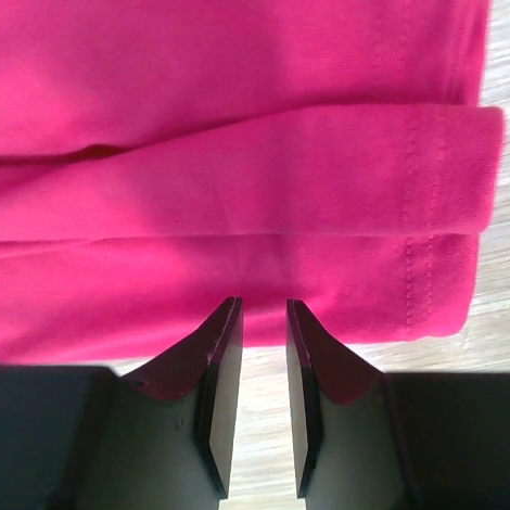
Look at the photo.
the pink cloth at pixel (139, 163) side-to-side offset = Left: 1.4 inches
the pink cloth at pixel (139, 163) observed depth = 4.7 inches
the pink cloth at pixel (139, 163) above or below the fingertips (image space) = Above
